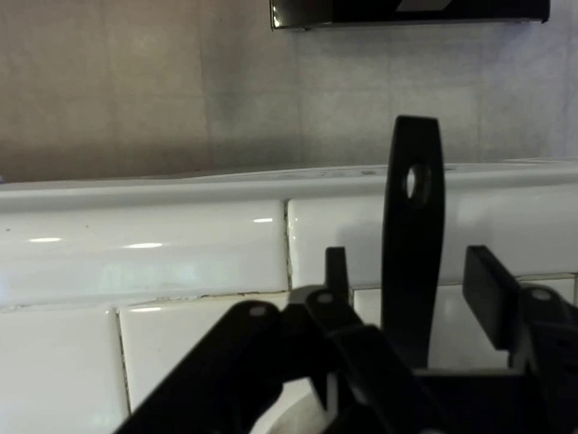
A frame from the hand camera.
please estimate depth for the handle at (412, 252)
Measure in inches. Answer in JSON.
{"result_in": 6.0}
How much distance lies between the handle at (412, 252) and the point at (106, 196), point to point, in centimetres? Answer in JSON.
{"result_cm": 17.2}
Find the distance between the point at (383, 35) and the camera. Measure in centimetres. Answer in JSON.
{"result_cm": 107.1}
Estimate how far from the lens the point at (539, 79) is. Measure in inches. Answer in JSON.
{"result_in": 41.8}
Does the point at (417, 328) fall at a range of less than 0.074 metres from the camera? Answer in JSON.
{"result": false}
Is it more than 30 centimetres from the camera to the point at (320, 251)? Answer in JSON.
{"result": false}
